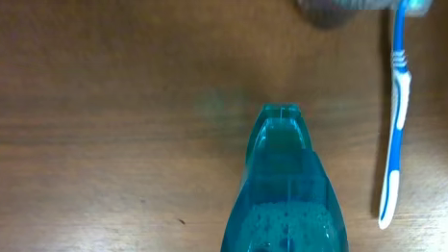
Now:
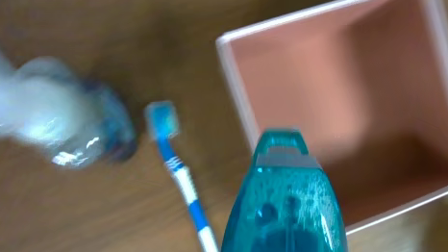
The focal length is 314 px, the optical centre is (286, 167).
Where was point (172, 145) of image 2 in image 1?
[406, 30]
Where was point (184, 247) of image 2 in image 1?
[353, 185]
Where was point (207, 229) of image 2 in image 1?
[396, 171]
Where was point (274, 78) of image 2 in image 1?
out of view
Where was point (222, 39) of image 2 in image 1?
out of view
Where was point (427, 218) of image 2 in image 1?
out of view
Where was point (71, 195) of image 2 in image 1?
[231, 57]
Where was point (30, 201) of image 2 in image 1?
[171, 45]
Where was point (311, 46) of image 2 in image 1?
out of view
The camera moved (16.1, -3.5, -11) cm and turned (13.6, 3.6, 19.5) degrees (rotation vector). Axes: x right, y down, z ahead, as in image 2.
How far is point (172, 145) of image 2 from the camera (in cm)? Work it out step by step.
Match in image 1: (406, 30)
Lens distortion: small
With the camera's turn undone = (406, 30) rotated by (-13.6, -3.6, -19.5) degrees = (340, 87)
Disparity in x = 340 - 172 = 168 px
Pixels from centre = 340 - 286 = 54 px
Depth = (focal length · move right - pixels from centre · move ahead) / disparity = (314 · 16.1 - 54 · (-11)) / 168 = (5055.4 - (-594)) / 168 = 5649.4 / 168 = 33.6 cm
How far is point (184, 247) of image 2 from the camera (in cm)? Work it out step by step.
Match in image 1: (353, 185)
Lens distortion: small
With the camera's turn undone = (353, 185) rotated by (-13.6, -3.6, -19.5) degrees = (350, 239)
Disparity in x = 350 - 184 = 166 px
Pixels from centre = 350 - 286 = 64 px
Depth = (focal length · move right - pixels from centre · move ahead) / disparity = (314 · 16.1 - 64 · (-11)) / 166 = (5055.4 - (-704)) / 166 = 5759.4 / 166 = 34.7 cm
